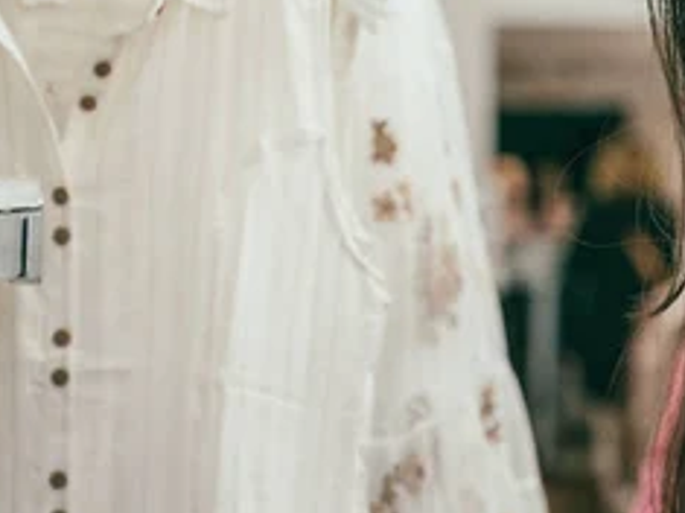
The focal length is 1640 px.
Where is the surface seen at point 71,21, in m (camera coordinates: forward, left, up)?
(1.56, 0.25, 0.22)

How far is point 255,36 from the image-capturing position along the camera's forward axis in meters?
1.51

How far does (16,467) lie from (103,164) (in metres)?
0.28

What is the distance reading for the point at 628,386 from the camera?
5.55 m

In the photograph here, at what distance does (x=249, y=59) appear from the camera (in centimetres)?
151

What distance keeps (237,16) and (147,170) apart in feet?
0.54

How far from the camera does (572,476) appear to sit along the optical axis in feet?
27.8

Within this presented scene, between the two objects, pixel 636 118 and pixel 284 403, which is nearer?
pixel 284 403

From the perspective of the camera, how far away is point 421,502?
1.82 meters

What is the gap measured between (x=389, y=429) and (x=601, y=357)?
224 inches

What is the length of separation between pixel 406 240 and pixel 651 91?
566 centimetres

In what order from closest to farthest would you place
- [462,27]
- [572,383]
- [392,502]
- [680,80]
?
[680,80] → [392,502] → [462,27] → [572,383]

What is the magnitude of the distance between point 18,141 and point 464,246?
64 cm

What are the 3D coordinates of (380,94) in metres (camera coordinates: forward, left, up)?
(1.82, -0.04, 0.18)

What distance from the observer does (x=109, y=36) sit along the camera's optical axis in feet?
5.04

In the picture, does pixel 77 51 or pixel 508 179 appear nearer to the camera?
pixel 77 51

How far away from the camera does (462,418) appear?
1.85 m

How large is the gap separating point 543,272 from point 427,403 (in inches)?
257

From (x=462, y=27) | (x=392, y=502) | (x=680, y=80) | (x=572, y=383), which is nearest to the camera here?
(x=680, y=80)

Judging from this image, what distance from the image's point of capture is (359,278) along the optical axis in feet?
5.10

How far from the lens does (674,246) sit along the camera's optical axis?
4.92 feet

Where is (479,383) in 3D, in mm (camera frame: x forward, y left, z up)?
(1967, -165, -152)

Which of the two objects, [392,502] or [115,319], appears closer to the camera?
[115,319]
